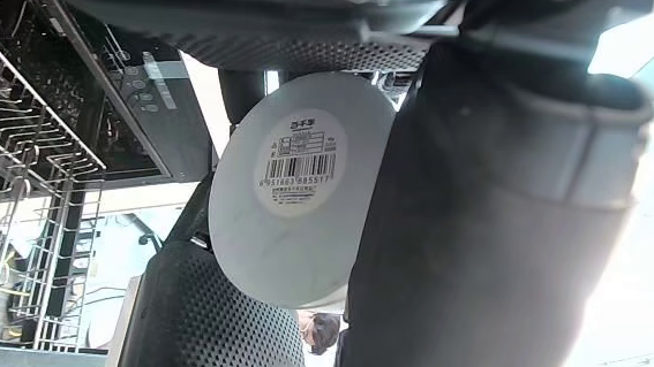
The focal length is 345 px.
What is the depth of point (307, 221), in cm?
7.9
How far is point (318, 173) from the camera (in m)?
0.08
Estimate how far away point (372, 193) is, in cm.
6.9
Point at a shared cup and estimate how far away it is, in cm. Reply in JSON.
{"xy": [285, 240], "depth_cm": 8.0}
